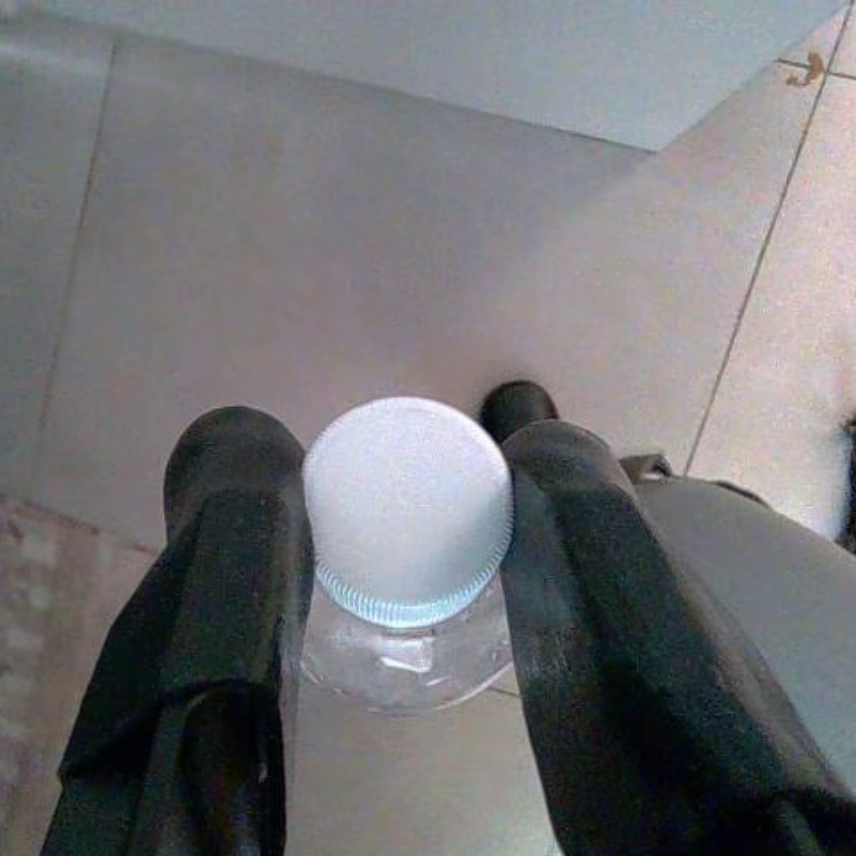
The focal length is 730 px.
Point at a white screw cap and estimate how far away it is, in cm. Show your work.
Pixel: (411, 507)
Opposite edges: (397, 399), (423, 626)
Apparent size = √((423 − 397)² + (626 − 399)²) = 228 px
Actual size ≈ 2.9 cm
Depth = focal length × actual size ÷ apparent size = 730 × 2.9 ÷ 228 = 9.3 cm
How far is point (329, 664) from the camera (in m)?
0.11
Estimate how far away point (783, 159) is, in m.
0.57
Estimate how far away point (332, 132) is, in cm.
60.3
